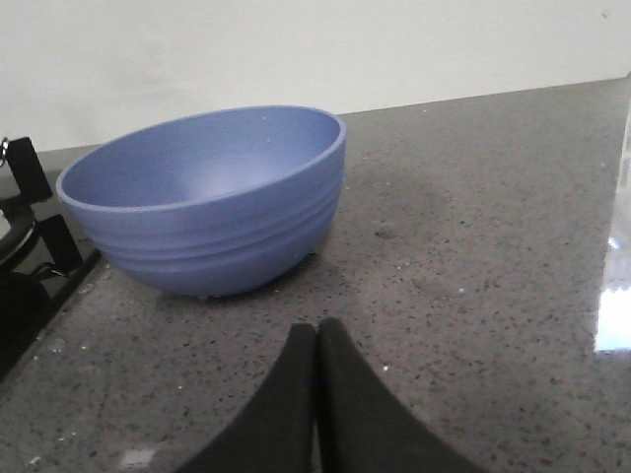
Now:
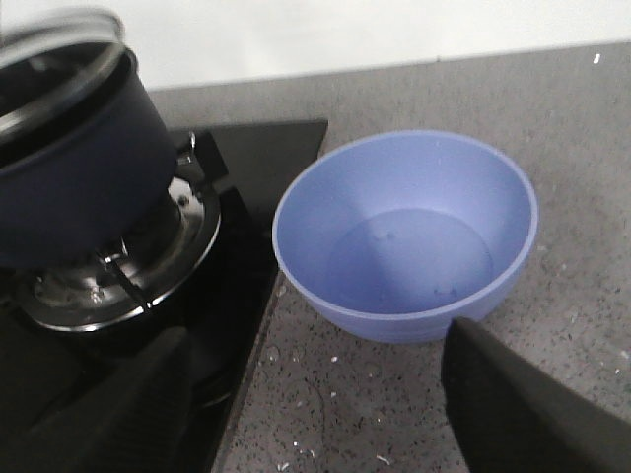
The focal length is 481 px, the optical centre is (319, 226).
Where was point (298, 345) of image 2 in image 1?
[92, 332]
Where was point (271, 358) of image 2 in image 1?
[53, 350]
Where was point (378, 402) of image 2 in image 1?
[181, 369]
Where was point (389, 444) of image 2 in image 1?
[187, 407]
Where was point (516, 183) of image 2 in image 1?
[332, 131]
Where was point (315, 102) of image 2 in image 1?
hidden
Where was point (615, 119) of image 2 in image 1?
[440, 140]
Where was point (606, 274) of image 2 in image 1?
[436, 231]
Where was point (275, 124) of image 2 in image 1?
hidden
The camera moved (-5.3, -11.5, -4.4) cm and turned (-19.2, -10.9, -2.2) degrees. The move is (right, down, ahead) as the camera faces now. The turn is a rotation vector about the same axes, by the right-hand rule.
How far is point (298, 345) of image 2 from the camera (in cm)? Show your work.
Match in image 1: (92, 332)
Lens distortion: small
Corrected for the turn = (92, 332) rotated by (19.2, 10.9, 2.2) degrees = (198, 160)
Parallax in y = 160 - 345 = -185 px
Pixels from centre = 160 - 226 = -66 px
Depth = (focal length * move down - pixels from centre * move ahead) / parallax = (481 * (-11.5) - (-66) * (-4.4)) / (-185) = (-5531.5 - 290.4) / (-185) = -5821.9 / (-185) = 31.5 cm
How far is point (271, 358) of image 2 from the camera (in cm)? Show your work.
Match in image 1: (53, 350)
Lens distortion: small
Corrected for the turn = (53, 350) rotated by (19.2, 10.9, 2.2) degrees = (166, 175)
Parallax in y = 175 - 358 = -183 px
Pixels from centre = 175 - 226 = -51 px
Depth = (focal length * move down - pixels from centre * move ahead) / parallax = (481 * (-11.5) - (-51) * (-4.4)) / (-183) = (-5531.5 - 224.4) / (-183) = -5755.9 / (-183) = 31.5 cm
